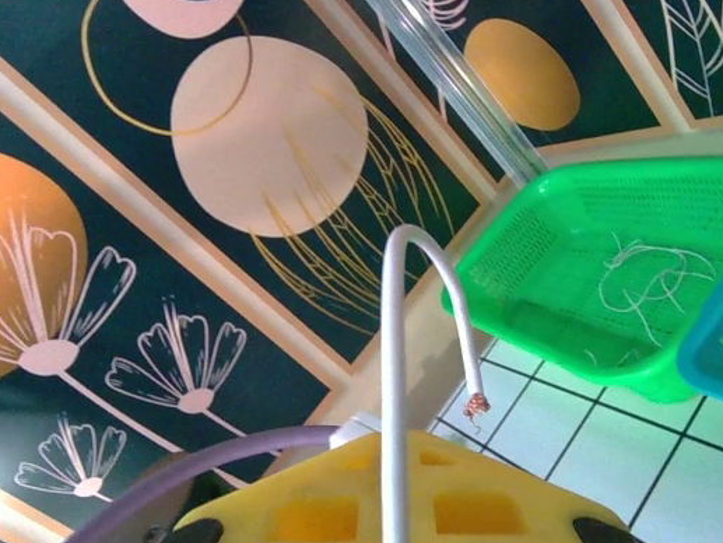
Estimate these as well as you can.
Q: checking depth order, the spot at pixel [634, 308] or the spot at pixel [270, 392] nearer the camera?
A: spot at pixel [634, 308]
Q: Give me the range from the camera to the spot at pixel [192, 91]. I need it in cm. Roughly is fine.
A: 66
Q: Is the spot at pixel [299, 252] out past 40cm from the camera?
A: Yes.
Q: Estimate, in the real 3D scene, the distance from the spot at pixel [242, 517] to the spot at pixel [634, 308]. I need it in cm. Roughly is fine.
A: 63
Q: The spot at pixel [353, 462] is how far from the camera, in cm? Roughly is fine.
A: 8
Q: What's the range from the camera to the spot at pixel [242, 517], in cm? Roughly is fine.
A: 7
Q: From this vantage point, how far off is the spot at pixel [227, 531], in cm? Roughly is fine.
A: 6
